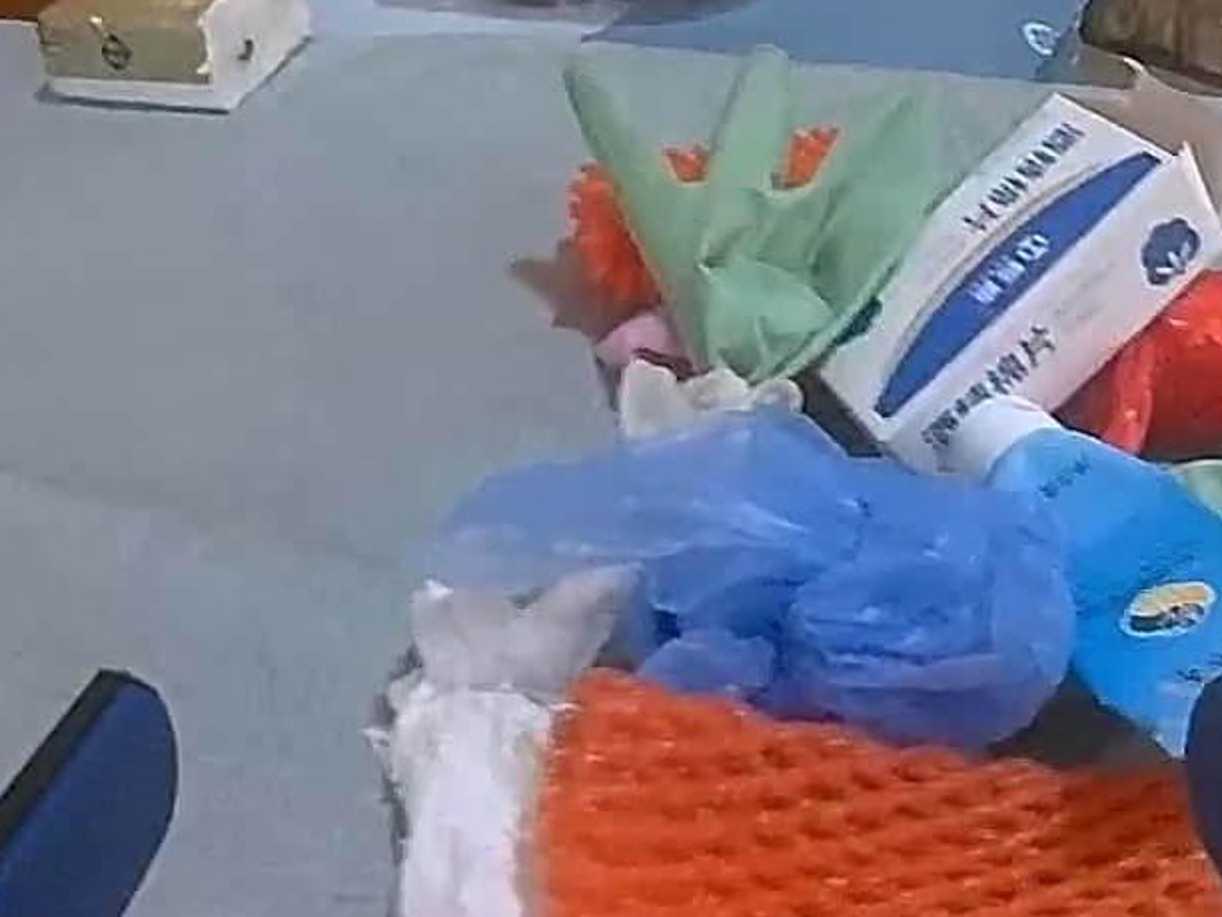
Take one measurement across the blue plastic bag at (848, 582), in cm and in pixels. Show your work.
True size ≈ 10.8 cm
Edge pixels: (488, 483), (1069, 643)
Size in pixels = √((1069 - 488)² + (643 - 483)²) = 603 px
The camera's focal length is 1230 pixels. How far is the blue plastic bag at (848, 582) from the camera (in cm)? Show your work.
Depth = focal length × true size / size in pixels = 1230 × 10.8 / 603 = 22.0 cm
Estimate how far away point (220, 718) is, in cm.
24.0
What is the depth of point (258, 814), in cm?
21.9
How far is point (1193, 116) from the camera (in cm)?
29.2
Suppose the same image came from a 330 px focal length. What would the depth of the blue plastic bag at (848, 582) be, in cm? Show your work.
Depth = focal length × true size / size in pixels = 330 × 10.8 / 603 = 5.9 cm
